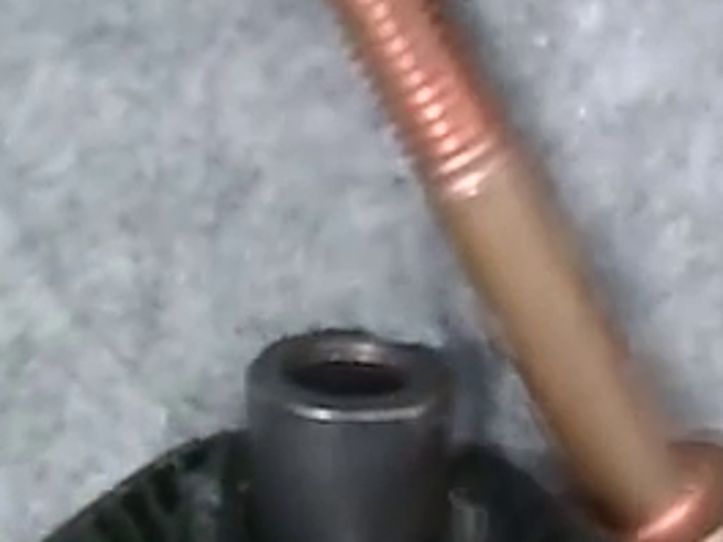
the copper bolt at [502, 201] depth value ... 0.103 m
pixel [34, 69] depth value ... 0.107 m
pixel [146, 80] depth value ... 0.107 m
